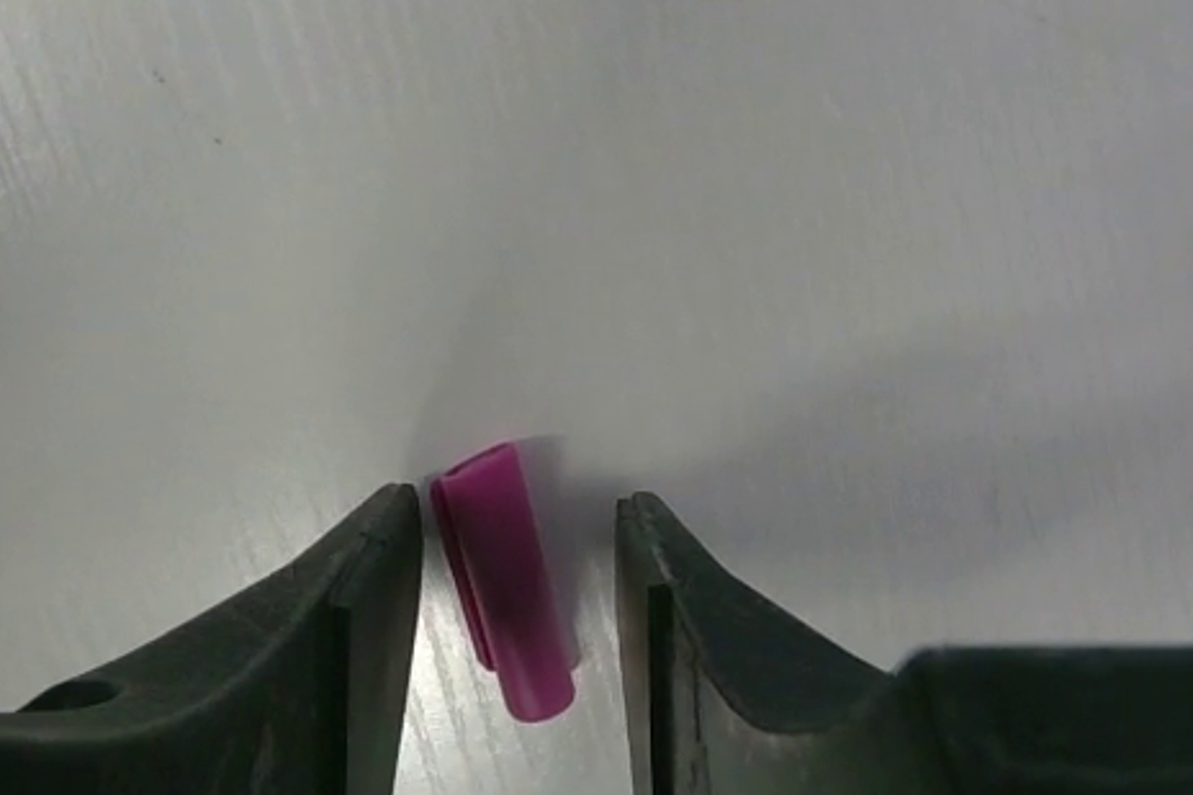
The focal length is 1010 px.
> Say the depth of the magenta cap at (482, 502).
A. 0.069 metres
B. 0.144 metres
B
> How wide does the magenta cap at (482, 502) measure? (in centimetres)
1.4 centimetres
